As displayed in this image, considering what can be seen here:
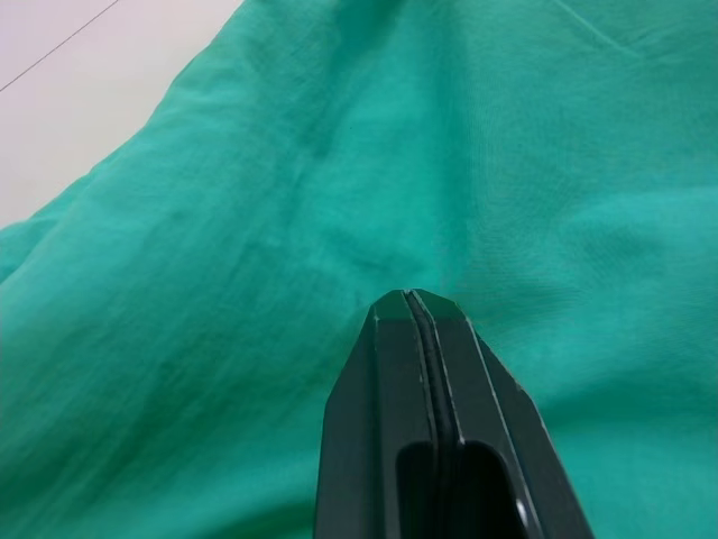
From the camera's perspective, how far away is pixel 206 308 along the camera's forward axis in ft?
0.27

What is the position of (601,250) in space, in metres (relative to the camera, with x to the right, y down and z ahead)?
(0.054, -0.004, 0.097)

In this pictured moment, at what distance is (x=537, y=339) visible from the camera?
9.2 cm

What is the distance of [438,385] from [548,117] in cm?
7.7

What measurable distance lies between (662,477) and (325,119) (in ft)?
0.35

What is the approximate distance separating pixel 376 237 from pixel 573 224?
0.146ft

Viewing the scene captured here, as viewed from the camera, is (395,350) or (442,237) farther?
(442,237)

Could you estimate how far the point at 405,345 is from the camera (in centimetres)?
7.0

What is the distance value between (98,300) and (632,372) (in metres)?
0.10

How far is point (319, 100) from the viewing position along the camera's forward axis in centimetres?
11.3

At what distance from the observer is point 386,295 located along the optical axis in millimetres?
86

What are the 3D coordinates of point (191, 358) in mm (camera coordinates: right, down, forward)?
(-29, 16, 78)

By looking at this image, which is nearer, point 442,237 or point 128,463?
point 128,463

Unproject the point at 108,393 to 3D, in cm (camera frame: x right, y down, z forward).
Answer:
(-4.0, 2.0, 7.1)

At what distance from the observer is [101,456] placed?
7.1cm

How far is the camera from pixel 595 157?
0.344ft

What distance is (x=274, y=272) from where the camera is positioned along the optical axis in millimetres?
90

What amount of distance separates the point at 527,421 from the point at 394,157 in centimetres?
7.1

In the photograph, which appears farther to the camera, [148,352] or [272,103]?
[272,103]

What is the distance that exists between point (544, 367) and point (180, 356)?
70 millimetres

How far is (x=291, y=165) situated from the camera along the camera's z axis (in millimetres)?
104
